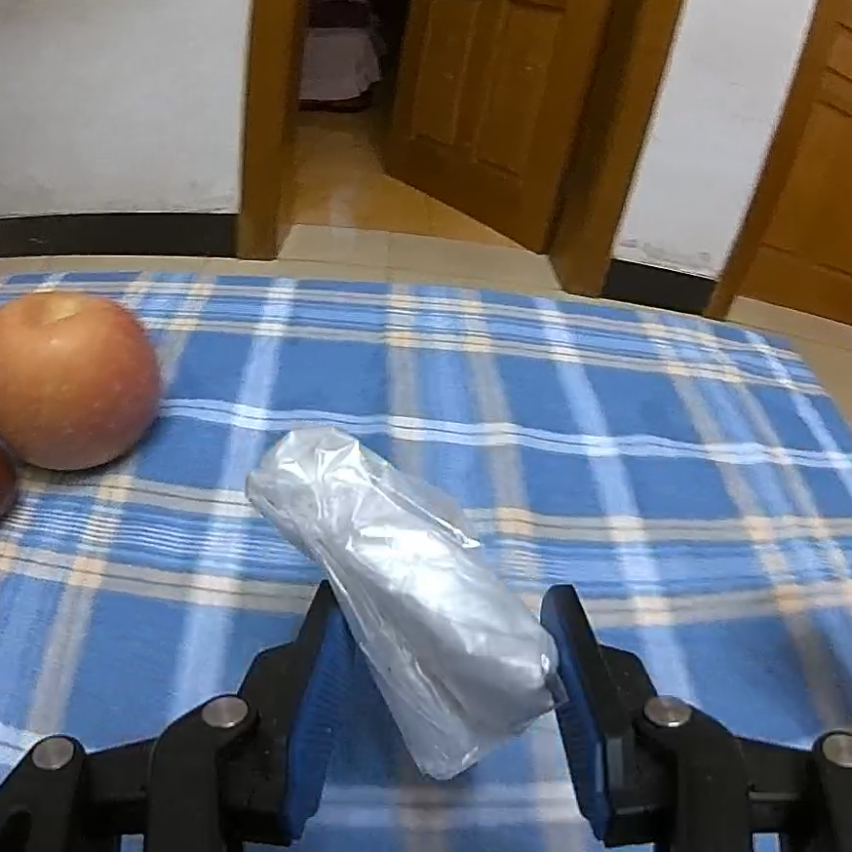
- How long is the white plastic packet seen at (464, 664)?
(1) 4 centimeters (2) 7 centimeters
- 2
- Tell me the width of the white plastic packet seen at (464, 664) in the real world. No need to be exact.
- 3 centimeters
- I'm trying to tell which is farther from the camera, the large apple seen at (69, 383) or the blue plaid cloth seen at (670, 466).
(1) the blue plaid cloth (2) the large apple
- 1
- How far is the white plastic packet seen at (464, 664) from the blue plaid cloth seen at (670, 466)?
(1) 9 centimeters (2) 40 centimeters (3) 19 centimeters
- 3
